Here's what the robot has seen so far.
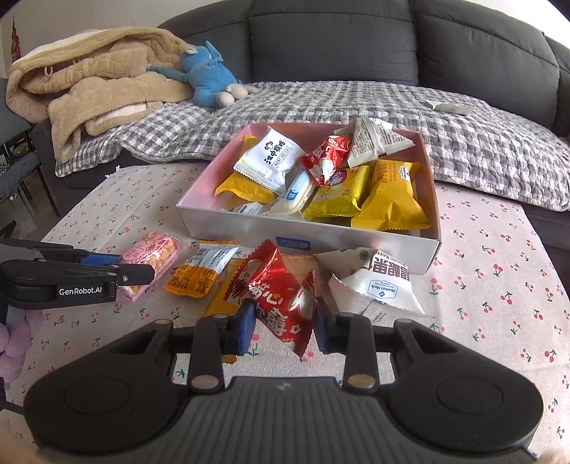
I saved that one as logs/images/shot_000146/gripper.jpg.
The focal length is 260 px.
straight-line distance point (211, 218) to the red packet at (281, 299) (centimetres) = 15
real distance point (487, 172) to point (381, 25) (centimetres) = 66
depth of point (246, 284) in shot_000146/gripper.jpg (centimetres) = 14
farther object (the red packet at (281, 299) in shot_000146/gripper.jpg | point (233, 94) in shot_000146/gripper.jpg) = point (233, 94) in shot_000146/gripper.jpg
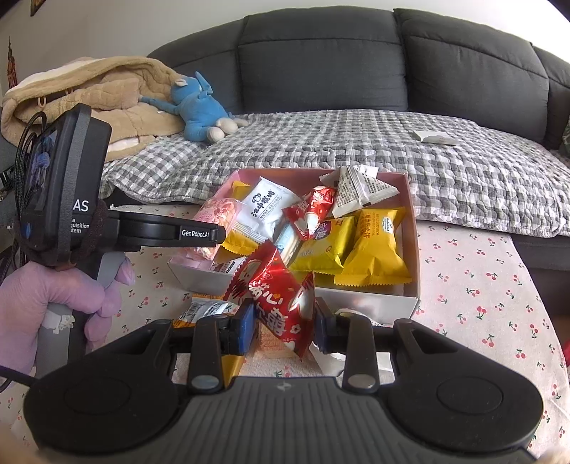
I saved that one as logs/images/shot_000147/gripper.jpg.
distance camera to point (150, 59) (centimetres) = 73
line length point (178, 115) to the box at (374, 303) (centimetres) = 84
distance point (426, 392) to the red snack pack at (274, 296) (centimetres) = 9
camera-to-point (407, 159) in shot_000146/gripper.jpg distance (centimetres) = 30
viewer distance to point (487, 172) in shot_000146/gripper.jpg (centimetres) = 29
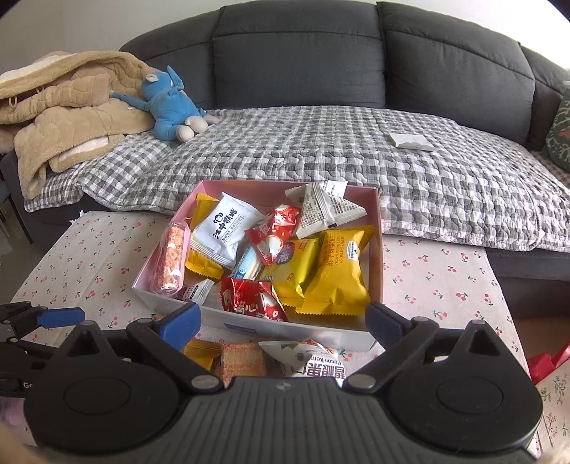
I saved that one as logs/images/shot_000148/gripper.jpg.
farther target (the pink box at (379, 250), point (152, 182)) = point (152, 182)
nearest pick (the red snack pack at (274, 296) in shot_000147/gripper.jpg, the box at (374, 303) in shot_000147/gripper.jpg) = red snack pack
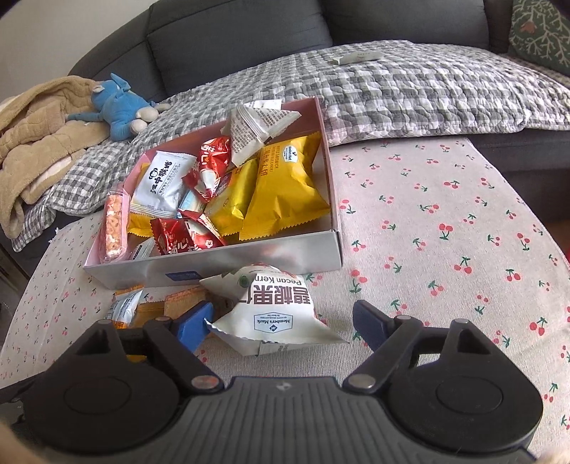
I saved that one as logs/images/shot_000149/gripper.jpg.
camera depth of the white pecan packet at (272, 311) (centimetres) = 13
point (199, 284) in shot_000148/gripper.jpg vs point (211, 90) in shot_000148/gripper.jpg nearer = point (199, 284) in shot_000148/gripper.jpg
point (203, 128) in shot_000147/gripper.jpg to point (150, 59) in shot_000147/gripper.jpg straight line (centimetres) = 46
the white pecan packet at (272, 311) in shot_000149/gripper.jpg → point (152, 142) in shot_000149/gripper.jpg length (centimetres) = 39
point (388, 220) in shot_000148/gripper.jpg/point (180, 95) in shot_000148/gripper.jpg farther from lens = point (180, 95) in shot_000148/gripper.jpg
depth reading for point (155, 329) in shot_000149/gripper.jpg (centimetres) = 8
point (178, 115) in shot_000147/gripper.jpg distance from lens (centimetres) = 76
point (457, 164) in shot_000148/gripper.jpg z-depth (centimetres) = 37
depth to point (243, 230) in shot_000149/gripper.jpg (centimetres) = 20
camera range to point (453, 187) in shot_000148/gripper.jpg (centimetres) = 34
